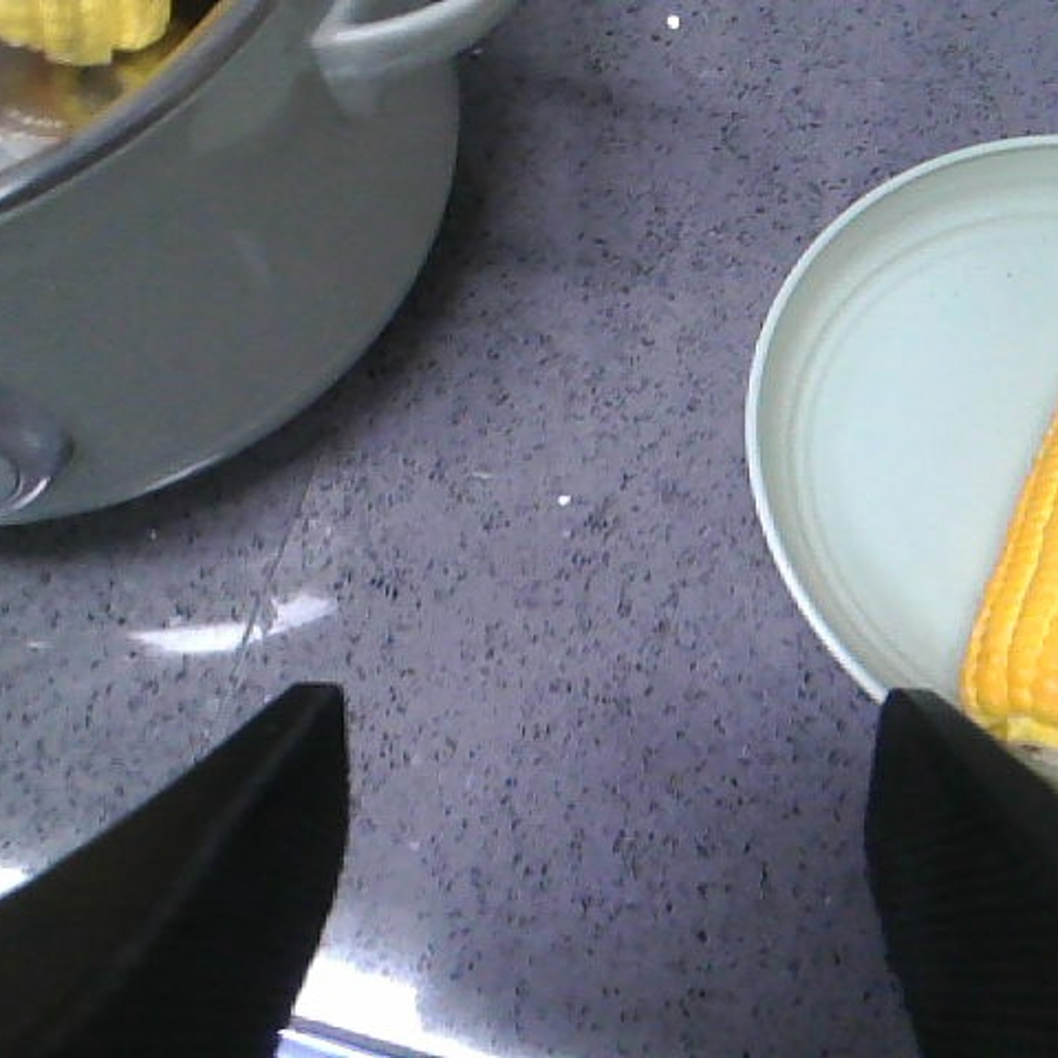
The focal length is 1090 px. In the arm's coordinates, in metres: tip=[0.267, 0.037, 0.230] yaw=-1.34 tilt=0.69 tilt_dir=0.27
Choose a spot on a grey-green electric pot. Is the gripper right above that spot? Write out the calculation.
Grey-green electric pot: at (137, 296)
Going straight down, the gripper lands at: (626, 821)
Error right in the picture ≈ -0.100 m
Error up in the picture ≈ 0.098 m
Picture right, in the arm's axes = (cos(yaw), sin(yaw)) = (cos(-1.34), sin(-1.34)) = (0.229, -0.973)
Picture up, in the arm's axes = (-sin(yaw), cos(yaw)) = (0.973, 0.229)
Move = error right × picture right + error up × picture up = -0.100 × (0.229, -0.973) + 0.098 × (0.973, 0.229) = (0.072, 0.120) m
Target = tip + move = (0.267, 0.037) + (0.072, 0.120) = (0.339, 0.157) m
Distance to move = √(0.072² + 0.120²) = 0.140 m
Lined up (within 0.02 m)? 0.140 ≥ 0.02, so no
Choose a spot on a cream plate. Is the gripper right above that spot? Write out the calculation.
Cream plate: at (924, 331)
Going straight down, the gripper lands at: (626, 821)
Error right in the picture ≈ 0.086 m
Error up in the picture ≈ 0.140 m
Picture right, in the arm's axes = (cos(yaw), sin(yaw)) = (cos(-1.34), sin(-1.34)) = (0.229, -0.973)
Picture up, in the arm's axes = (-sin(yaw), cos(yaw)) = (0.973, 0.229)
Move = error right × picture right + error up × picture up = 0.086 × (0.229, -0.973) + 0.140 × (0.973, 0.229) = (0.156, -0.052) m
Target = tip + move = (0.267, 0.037) + (0.156, -0.052) = (0.423, -0.015) m
Distance to move = √(0.156² + (-0.052)²) = 0.164 m
Lined up (within 0.02 m)? 0.164 ≥ 0.02, so no
